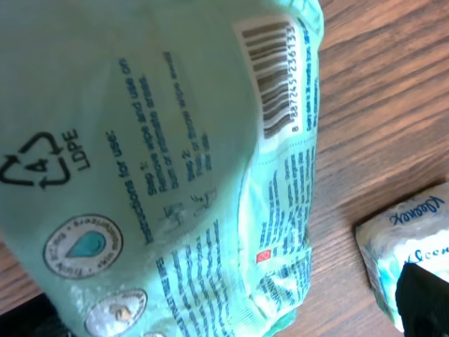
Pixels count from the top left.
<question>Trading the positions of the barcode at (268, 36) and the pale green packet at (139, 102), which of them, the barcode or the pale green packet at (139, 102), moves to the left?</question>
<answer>the barcode</answer>
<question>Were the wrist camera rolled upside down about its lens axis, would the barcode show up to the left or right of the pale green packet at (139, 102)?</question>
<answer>left</answer>
